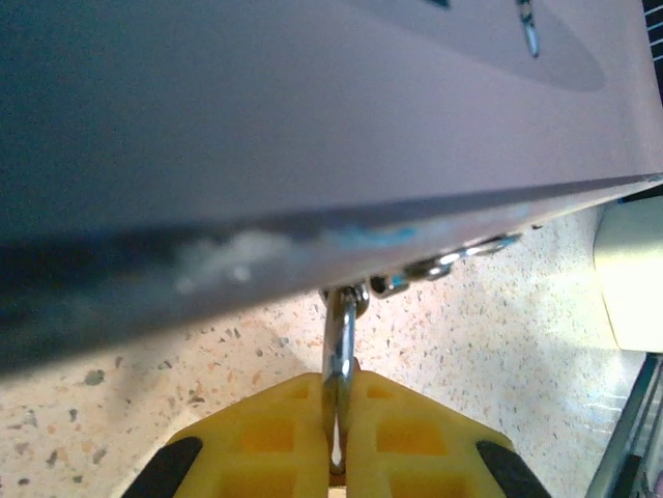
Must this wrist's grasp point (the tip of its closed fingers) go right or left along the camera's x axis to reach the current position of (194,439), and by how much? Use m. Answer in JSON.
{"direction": "left", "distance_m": 0.023}

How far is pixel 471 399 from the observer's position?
0.190m

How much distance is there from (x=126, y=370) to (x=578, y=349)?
32.1 centimetres

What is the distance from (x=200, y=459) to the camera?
5.8cm

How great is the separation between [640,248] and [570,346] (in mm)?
125

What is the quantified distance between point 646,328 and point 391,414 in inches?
15.65

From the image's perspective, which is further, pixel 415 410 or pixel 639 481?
pixel 639 481

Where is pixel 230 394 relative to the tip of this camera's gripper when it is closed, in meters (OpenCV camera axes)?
(-0.028, 0.005, 0.014)

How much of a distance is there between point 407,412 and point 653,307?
381 mm

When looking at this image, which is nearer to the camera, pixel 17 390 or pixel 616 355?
pixel 17 390

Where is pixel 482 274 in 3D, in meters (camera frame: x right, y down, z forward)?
(0.079, 0.014, 0.212)

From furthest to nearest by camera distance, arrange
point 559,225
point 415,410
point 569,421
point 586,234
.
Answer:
1. point 586,234
2. point 559,225
3. point 569,421
4. point 415,410

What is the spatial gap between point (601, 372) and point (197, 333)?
36.2cm

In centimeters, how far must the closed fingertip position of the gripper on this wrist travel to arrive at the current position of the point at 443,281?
10.7

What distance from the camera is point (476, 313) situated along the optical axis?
7.98 inches

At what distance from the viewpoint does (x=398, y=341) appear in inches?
6.19

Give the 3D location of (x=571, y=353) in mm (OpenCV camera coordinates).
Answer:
(175, 76, 292)

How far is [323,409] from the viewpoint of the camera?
0.235ft

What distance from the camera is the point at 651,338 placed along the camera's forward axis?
36.1 cm

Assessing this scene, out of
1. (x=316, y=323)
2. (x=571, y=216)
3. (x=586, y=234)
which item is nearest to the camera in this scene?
(x=316, y=323)

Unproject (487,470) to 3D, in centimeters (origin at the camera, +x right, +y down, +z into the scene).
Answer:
(2.1, 3.1, 5.5)

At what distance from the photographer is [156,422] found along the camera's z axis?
0.093 m

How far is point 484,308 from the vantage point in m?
0.209

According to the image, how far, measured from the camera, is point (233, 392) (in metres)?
0.107

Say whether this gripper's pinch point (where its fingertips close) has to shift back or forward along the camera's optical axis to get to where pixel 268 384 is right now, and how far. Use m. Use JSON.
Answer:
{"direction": "forward", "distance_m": 0.022}

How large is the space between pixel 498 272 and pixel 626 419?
0.881 ft

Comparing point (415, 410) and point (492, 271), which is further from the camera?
point (492, 271)
